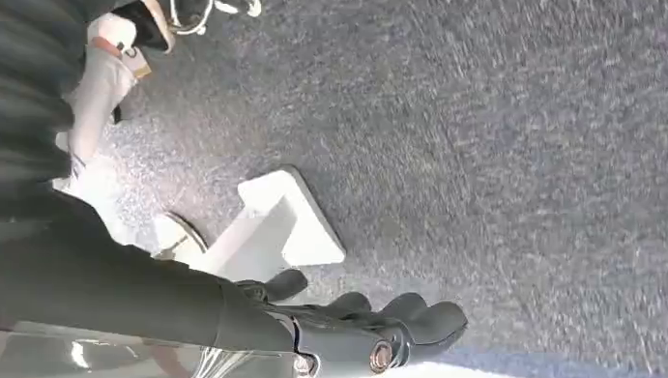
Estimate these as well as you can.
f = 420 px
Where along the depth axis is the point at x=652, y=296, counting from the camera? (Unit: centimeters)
roughly 80.1 cm
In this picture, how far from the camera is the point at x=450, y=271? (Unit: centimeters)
roughly 108.7 cm
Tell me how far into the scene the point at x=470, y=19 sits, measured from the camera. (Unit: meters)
roughly 0.711 m
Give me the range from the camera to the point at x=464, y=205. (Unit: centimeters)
roughly 94.3 cm
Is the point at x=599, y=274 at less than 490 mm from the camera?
no
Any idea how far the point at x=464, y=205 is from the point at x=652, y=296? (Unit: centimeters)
roughly 41.1 cm
